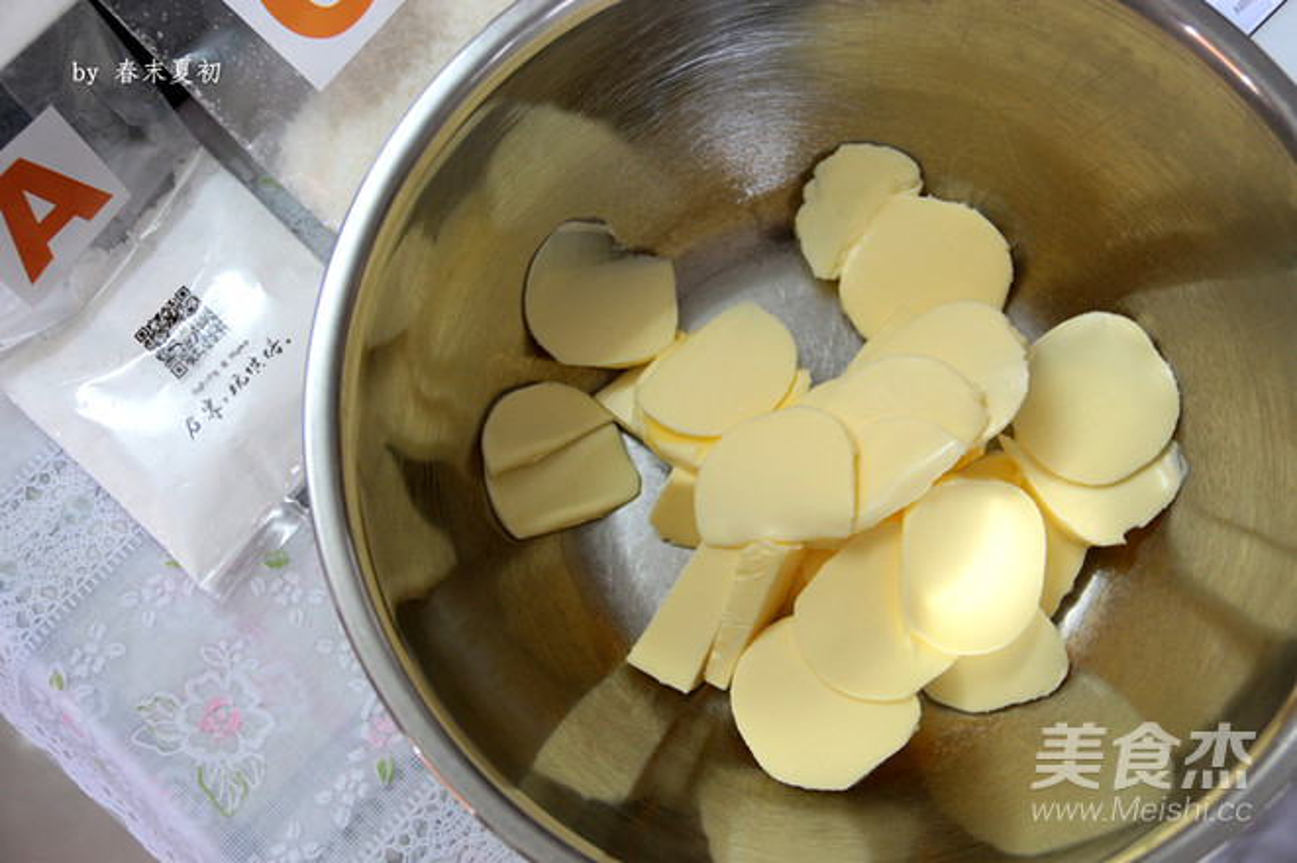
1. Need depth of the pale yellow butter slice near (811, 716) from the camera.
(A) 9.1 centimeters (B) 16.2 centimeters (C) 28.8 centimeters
(C)
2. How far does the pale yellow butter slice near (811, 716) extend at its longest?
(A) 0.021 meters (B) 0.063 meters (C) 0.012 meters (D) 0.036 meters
(D)
